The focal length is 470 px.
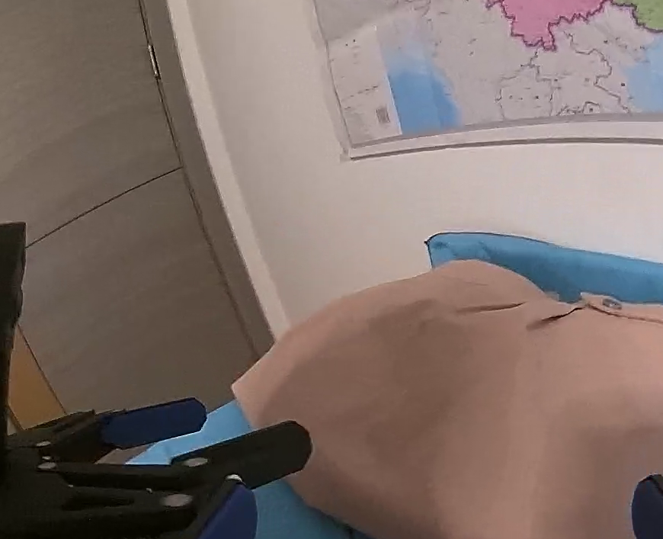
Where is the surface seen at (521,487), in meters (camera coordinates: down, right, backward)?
(0.084, 0.073, -0.160)

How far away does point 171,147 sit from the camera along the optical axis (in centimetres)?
126.0

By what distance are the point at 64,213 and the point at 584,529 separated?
1.365 m

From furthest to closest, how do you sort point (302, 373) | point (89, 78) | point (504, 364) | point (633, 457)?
point (89, 78) → point (302, 373) → point (504, 364) → point (633, 457)

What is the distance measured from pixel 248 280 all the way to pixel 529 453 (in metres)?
1.268

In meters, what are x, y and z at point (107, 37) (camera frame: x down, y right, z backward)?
(-0.674, -0.662, -1.125)

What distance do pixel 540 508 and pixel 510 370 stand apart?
8.0 centimetres

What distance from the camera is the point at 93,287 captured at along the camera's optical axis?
4.062 feet

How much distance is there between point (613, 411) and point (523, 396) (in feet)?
0.143

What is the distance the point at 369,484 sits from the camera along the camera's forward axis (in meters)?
0.197

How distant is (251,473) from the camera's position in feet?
0.432

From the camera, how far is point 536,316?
0.261 meters

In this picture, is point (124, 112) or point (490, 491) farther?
point (124, 112)

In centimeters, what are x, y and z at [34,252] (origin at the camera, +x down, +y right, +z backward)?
(-8.9, -84.2, -114.9)

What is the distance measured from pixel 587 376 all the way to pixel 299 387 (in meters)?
0.181

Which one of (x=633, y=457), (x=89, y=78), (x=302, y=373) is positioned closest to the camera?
(x=633, y=457)

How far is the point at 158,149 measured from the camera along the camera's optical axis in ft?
4.093

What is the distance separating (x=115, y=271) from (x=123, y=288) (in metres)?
0.054

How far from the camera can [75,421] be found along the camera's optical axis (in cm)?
17.9

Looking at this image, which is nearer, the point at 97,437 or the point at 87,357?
the point at 97,437

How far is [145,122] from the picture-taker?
1.221 metres

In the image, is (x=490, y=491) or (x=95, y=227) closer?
(x=490, y=491)

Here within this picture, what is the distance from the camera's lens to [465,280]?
0.370 meters
